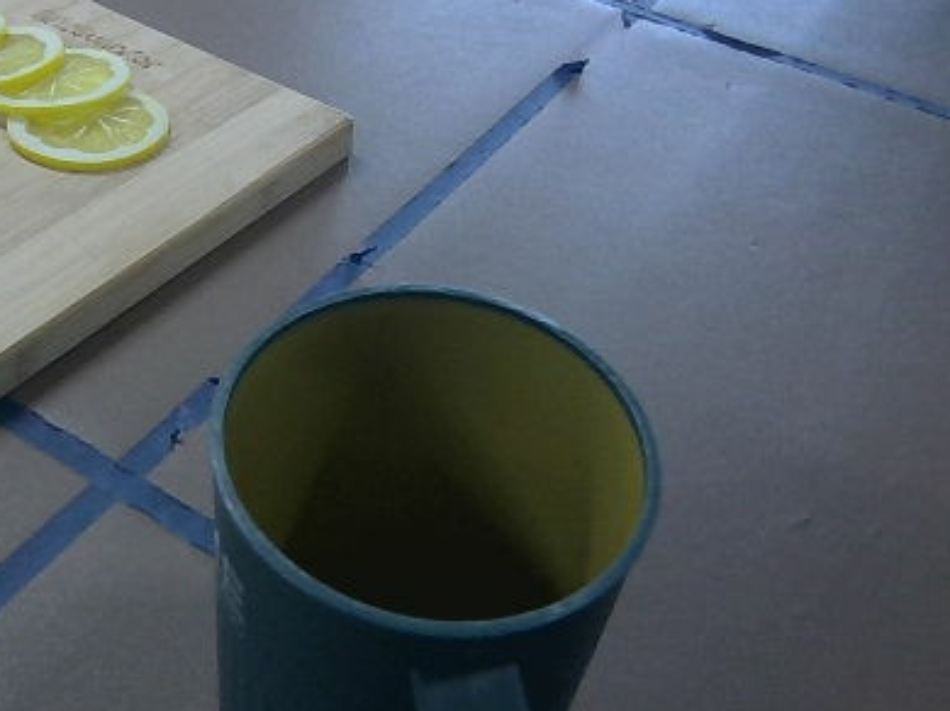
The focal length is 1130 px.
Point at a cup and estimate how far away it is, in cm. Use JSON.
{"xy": [437, 473], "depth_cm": 26.3}
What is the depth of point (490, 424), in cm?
25.0
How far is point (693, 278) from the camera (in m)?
0.41
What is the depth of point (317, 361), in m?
0.24
